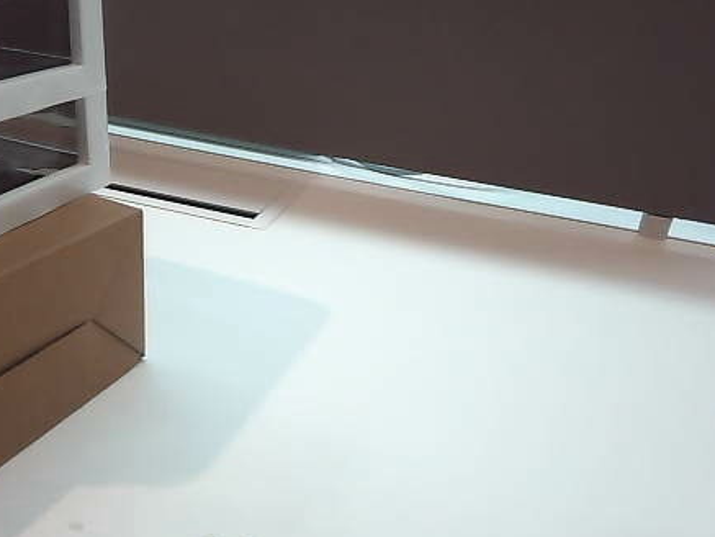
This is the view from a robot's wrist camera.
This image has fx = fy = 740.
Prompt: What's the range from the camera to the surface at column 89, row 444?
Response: 34.5 cm

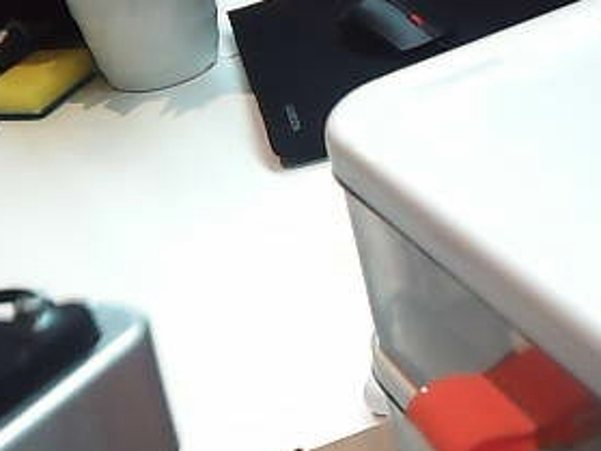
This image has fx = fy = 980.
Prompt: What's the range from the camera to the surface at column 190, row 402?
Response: 52.3 cm

